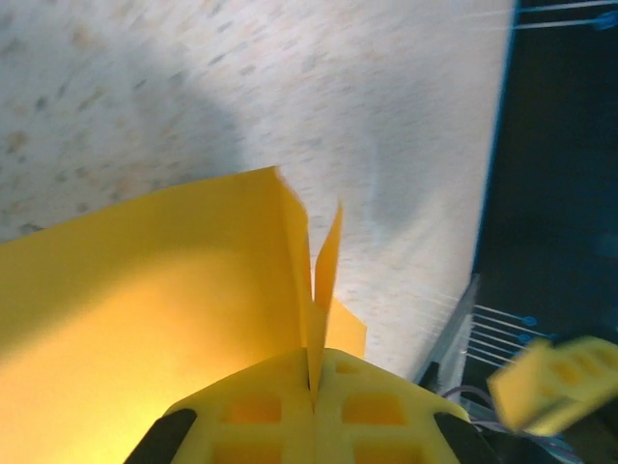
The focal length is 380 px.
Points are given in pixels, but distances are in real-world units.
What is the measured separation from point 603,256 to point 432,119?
16.34 inches

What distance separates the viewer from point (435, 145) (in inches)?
11.71

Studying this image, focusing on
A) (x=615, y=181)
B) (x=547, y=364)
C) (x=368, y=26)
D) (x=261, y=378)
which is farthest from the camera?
(x=615, y=181)

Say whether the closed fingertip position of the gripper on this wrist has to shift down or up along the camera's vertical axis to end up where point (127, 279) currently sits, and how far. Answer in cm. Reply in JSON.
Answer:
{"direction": "up", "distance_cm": 2.1}

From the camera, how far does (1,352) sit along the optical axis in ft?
0.268

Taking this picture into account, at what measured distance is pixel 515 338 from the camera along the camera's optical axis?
0.630 m

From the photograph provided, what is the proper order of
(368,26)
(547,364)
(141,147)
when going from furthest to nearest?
(368,26)
(547,364)
(141,147)

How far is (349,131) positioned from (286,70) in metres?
0.055

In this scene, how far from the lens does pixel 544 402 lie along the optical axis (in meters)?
0.147

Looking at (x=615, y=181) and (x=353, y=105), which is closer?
(x=353, y=105)

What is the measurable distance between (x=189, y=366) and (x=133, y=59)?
0.095m

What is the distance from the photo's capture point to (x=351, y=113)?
18.2 centimetres

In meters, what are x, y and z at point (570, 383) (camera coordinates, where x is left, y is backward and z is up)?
(-0.107, -0.152, -0.062)

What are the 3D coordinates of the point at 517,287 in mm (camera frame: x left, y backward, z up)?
(-334, -599, -90)

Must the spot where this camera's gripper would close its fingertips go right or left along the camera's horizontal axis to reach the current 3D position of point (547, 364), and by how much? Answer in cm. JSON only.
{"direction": "right", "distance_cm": 10.0}

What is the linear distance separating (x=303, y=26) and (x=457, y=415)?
0.447ft

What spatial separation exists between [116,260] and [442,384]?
0.558m

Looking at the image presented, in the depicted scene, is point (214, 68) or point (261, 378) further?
point (214, 68)

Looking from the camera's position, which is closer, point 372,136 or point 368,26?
point 368,26

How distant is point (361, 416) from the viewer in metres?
0.070

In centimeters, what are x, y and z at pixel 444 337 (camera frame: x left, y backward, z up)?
(-18.2, -50.3, -14.3)

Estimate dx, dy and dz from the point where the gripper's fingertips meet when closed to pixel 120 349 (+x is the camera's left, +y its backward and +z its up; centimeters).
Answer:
(5.4, -1.2, 0.1)

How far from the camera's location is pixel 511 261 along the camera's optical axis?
1.942 feet

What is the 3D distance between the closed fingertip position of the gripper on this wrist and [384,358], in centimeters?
23.7

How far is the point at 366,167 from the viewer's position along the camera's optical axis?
0.208 metres

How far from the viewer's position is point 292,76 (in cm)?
14.2

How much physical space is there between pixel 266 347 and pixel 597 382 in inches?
5.36
